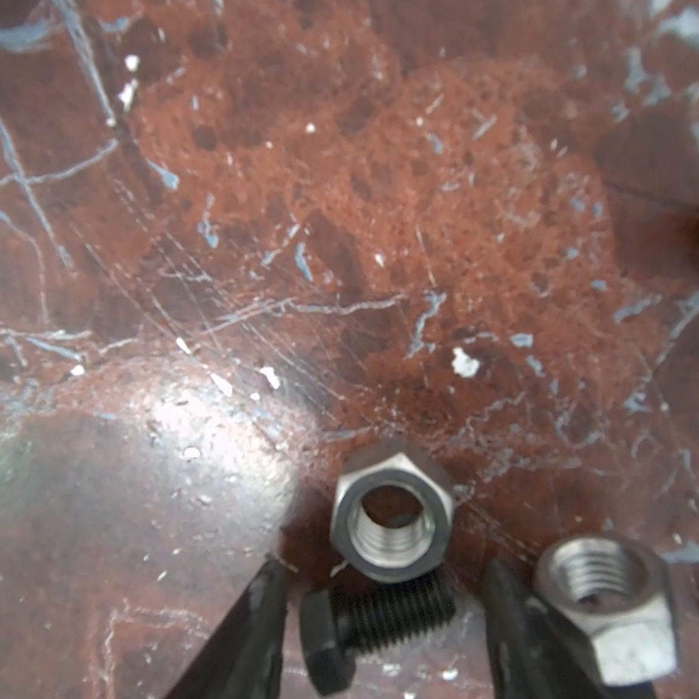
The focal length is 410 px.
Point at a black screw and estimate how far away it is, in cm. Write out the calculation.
Location: (347, 625)
Endpoints: (302, 647), (450, 619)
Size in pixels = sqrt((450 - 302)^2 + (647 - 619)^2) = 151 px
Actual size ≈ 3.1 cm
Depth = focal length * actual size / size in pixels = 410 * 3.1 / 151 = 8.4 cm
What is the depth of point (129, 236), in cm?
8.8
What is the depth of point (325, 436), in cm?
9.3
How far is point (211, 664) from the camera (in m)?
0.07
